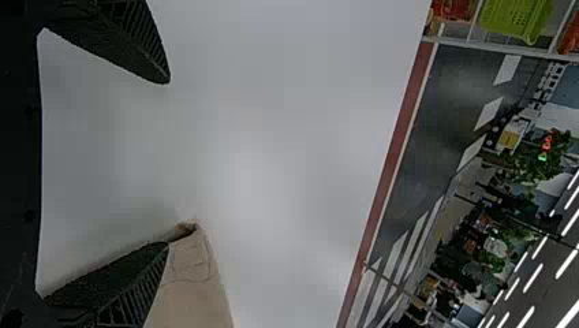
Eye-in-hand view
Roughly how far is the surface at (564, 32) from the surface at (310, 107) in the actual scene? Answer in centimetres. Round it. 122 cm
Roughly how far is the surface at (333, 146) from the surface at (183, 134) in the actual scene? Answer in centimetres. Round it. 24 cm
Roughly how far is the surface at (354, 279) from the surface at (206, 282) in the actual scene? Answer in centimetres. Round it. 387 cm
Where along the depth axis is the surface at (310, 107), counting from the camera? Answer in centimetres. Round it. 36 cm
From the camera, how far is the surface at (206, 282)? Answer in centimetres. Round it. 32 cm
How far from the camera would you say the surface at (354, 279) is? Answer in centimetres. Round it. 381 cm
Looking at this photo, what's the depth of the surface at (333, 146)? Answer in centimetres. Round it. 44 cm
